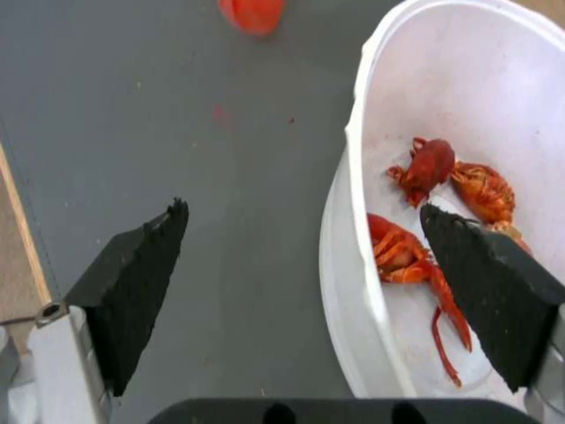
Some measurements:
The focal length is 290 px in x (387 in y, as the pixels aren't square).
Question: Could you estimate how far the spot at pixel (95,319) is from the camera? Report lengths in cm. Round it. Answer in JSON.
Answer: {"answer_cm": 7}

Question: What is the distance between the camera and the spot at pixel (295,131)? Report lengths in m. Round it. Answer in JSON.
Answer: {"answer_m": 0.22}

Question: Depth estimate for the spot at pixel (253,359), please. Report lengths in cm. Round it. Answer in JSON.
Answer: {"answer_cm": 17}

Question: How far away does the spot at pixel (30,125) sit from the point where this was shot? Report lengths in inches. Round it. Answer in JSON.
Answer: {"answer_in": 7}

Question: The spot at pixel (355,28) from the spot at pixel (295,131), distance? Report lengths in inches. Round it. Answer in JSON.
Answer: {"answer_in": 5}

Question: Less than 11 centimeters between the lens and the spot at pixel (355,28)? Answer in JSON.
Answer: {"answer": false}

